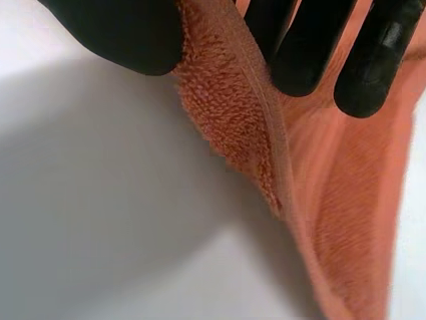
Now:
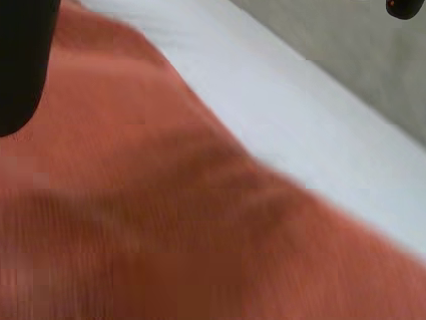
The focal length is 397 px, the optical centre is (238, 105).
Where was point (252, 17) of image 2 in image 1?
out of view
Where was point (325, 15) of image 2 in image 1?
out of view
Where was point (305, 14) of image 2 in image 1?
out of view
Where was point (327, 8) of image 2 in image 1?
out of view
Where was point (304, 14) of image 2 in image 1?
out of view
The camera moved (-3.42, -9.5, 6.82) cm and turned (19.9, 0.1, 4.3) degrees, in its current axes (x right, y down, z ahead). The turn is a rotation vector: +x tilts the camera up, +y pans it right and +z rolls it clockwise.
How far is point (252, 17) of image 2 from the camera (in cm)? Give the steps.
In image 1: out of view, so can't triangulate
Depth by eye ≈ 76.3 cm
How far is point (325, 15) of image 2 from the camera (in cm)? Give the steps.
In image 1: out of view, so can't triangulate
Depth by eye ≈ 68.7 cm
